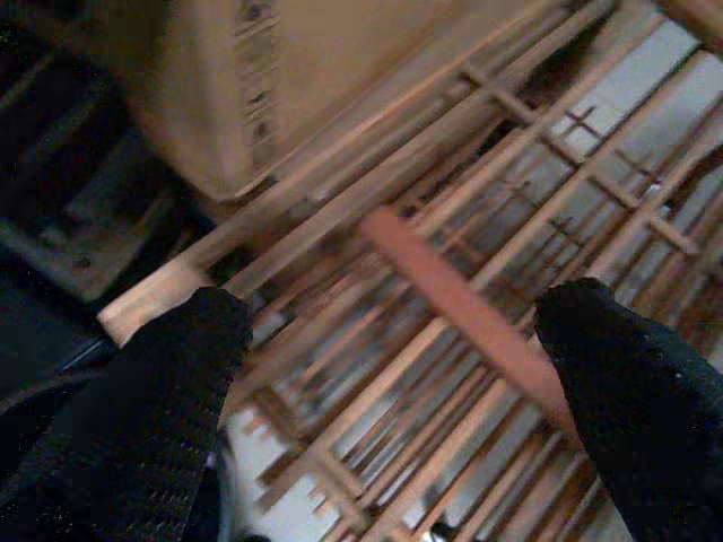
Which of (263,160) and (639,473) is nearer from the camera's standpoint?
(639,473)

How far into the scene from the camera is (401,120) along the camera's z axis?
0.820 feet

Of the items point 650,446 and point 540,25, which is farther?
point 540,25

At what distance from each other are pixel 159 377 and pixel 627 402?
72 millimetres

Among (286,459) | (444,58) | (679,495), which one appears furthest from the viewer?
(444,58)

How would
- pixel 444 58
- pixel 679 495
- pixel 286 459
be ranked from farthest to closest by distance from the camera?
pixel 444 58, pixel 286 459, pixel 679 495

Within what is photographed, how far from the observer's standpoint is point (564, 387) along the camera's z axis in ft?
0.31

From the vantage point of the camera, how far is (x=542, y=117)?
257 millimetres

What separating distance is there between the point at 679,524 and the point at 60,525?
0.08 m

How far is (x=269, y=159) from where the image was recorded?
23.2cm

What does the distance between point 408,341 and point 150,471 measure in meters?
0.16

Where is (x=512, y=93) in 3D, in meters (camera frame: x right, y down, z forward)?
(0.090, -0.102, 0.273)

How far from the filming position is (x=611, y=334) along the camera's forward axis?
7.9 centimetres

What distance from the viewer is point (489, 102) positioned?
26.4cm

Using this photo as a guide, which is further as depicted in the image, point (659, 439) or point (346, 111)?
point (346, 111)

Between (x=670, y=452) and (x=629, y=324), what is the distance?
0.02m

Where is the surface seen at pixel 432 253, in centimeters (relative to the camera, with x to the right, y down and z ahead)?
(3.2, -0.4, 20.6)

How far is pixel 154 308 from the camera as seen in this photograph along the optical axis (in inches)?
7.89

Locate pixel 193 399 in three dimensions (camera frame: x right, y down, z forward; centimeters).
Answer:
(-2.7, 2.2, 7.3)

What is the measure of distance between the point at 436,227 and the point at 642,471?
15.9 centimetres

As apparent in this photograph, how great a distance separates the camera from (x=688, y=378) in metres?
0.06

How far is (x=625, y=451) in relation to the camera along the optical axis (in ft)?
0.23

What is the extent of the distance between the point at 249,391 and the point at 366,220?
0.09 m
